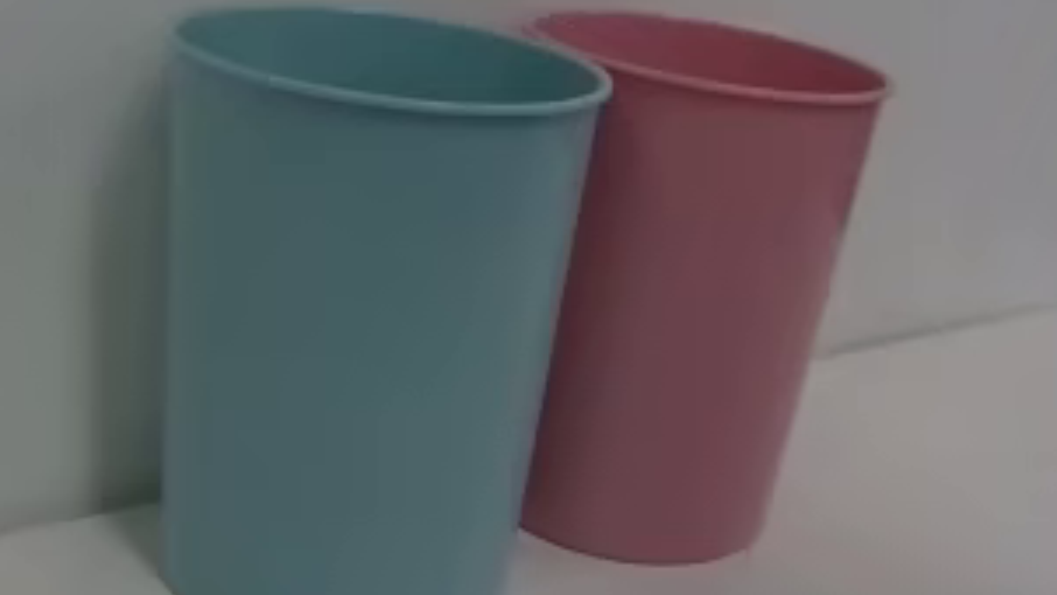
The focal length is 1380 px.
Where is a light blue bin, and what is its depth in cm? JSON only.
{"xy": [362, 274], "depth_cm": 47.0}
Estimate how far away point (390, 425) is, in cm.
50.0
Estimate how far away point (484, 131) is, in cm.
45.4
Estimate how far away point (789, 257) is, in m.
0.586
